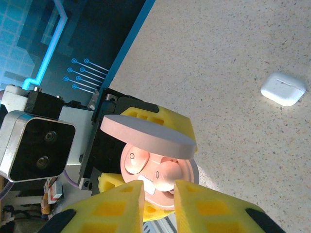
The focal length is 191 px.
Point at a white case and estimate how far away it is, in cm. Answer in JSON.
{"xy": [283, 89], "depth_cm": 29.8}
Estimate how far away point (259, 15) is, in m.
0.374
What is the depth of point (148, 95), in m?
0.551
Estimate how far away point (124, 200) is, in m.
0.070
